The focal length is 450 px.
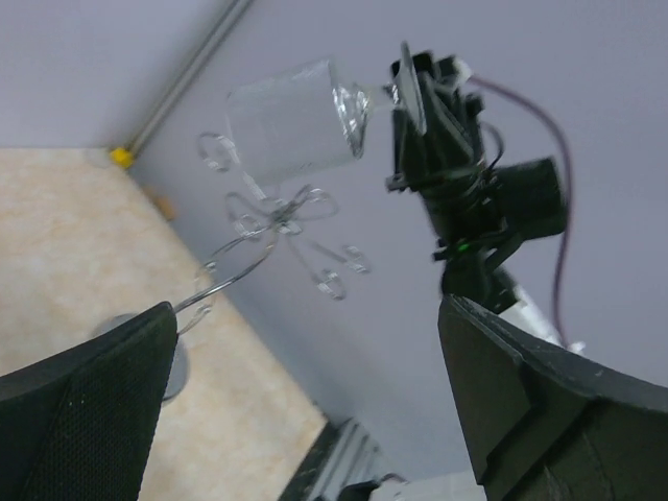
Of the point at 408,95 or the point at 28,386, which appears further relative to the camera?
the point at 408,95

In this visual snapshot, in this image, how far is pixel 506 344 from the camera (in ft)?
0.339

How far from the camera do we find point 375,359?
0.876 meters

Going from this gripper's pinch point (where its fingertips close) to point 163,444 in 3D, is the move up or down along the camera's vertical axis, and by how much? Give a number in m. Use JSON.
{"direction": "down", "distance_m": 0.237}

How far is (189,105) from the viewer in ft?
2.952

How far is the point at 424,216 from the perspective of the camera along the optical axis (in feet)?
2.581

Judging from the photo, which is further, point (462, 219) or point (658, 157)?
point (658, 157)

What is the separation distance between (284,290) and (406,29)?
1.709 feet

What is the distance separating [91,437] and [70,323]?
0.598 meters

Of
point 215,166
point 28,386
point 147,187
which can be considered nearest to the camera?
point 28,386

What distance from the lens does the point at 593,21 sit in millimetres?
645

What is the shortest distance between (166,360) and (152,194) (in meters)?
0.916

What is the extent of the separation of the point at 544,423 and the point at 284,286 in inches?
32.88

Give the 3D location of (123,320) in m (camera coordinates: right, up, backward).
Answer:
(-0.310, -0.104, -0.649)

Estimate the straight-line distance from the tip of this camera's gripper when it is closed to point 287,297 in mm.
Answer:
772

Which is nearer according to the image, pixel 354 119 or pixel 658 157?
pixel 354 119

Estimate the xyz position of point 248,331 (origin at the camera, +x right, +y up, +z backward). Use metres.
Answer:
(-0.164, -0.155, -0.862)

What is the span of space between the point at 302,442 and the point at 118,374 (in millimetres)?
738

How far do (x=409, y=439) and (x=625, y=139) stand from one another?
638 mm

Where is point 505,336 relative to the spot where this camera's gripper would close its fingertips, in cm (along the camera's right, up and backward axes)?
(4.8, -0.1, 4.0)

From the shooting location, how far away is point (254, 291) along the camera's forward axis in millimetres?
931

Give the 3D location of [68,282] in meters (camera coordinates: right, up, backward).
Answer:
(-0.385, -0.046, -0.634)

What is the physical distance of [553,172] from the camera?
40.3 cm

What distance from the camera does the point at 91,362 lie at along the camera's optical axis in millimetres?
89

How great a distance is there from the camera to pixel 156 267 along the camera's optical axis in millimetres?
784

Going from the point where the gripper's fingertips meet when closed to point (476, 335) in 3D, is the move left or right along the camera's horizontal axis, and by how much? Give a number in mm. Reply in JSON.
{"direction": "right", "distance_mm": 44}

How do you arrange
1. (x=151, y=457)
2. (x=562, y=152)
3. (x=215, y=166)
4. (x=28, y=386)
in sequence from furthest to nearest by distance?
(x=215, y=166) > (x=562, y=152) > (x=151, y=457) > (x=28, y=386)
